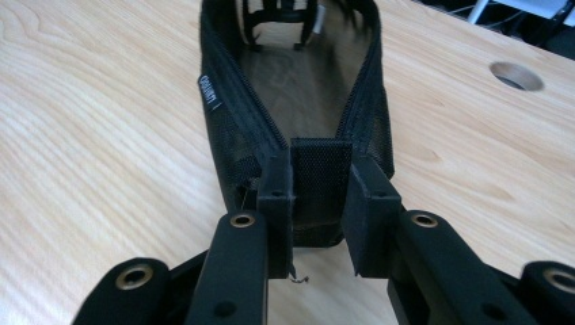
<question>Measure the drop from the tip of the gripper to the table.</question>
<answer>57 millimeters</answer>
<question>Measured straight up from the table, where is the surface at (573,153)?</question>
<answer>0 millimeters</answer>
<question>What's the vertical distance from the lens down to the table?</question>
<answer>147 millimeters</answer>
